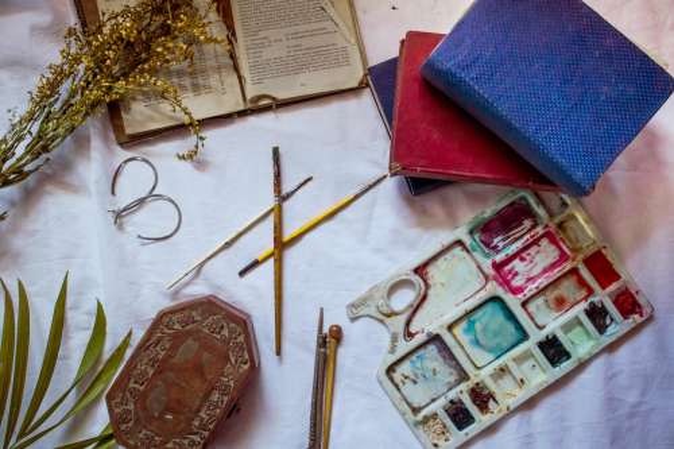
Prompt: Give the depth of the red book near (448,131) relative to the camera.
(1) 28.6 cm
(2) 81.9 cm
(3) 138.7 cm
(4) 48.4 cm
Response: (2) 81.9 cm

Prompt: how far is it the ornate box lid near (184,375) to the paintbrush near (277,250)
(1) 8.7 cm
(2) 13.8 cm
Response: (2) 13.8 cm

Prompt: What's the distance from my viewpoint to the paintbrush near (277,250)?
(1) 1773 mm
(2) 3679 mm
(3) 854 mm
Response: (3) 854 mm

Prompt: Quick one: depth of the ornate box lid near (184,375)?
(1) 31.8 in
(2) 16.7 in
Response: (1) 31.8 in

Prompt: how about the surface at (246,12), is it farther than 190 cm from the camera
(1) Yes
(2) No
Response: (2) No

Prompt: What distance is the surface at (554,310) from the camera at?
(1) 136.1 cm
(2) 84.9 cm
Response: (2) 84.9 cm

